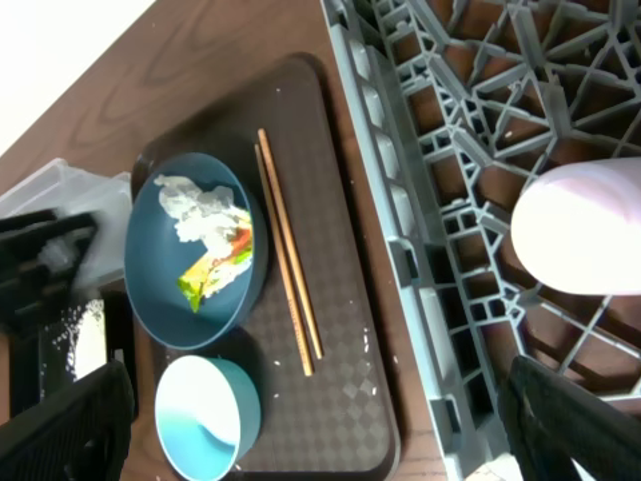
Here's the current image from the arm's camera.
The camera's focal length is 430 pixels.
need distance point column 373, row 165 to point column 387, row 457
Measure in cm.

24.0 cm

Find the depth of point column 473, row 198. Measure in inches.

12.7 in

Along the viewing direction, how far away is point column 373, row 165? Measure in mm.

277 mm

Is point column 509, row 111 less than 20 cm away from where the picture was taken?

no

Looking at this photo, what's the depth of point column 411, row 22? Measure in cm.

35.7 cm

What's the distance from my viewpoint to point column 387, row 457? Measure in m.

0.355 m

